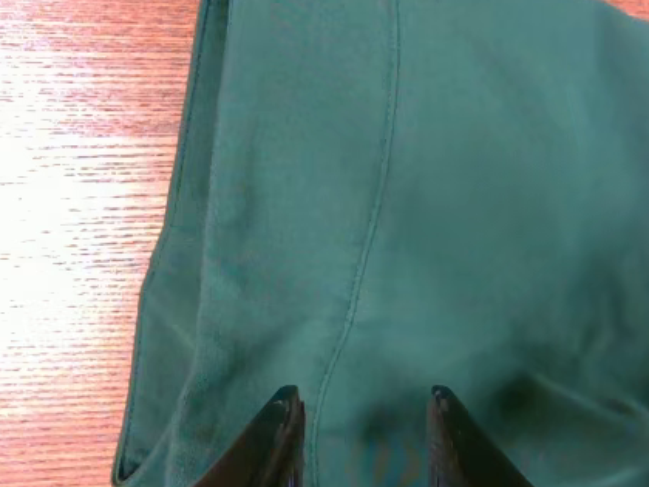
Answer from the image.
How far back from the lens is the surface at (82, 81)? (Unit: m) 0.153 m
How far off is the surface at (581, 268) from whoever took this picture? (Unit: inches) 6.8 in
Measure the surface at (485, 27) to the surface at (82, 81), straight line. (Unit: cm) 13.0 cm
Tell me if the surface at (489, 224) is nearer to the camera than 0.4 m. Yes
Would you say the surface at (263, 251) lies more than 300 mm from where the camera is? No
